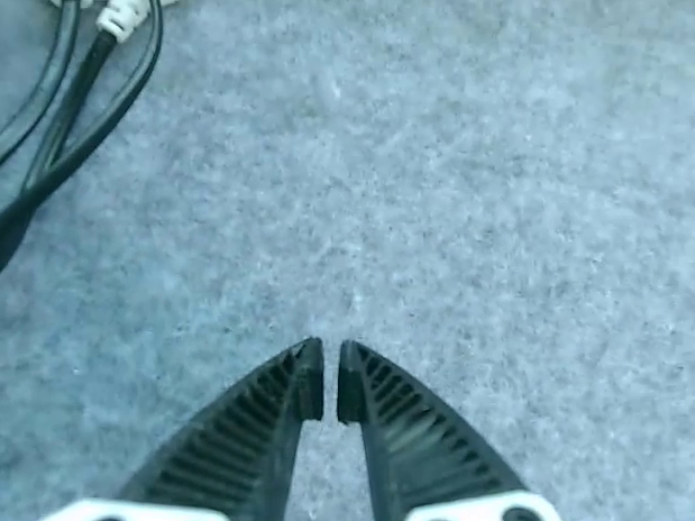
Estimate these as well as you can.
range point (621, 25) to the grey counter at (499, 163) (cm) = 8.5
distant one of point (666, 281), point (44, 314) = point (666, 281)
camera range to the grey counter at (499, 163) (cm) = 17.3
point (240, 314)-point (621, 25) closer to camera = point (240, 314)
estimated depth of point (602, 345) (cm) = 15.9
